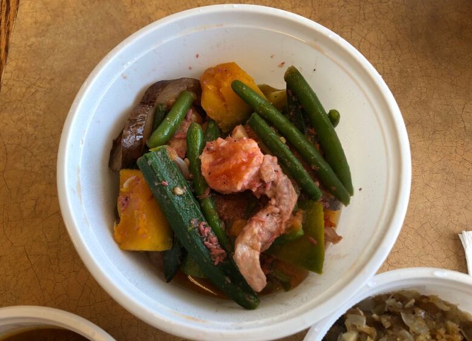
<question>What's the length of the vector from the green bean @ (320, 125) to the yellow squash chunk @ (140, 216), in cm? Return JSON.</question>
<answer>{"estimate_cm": 9}</answer>
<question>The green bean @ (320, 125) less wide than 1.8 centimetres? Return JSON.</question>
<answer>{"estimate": true}</answer>
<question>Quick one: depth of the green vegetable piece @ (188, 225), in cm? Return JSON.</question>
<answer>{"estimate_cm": 26}</answer>
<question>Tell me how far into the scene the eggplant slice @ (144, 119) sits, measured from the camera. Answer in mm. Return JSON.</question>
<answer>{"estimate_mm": 282}</answer>
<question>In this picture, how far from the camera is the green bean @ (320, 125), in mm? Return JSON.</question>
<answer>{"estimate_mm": 276}</answer>
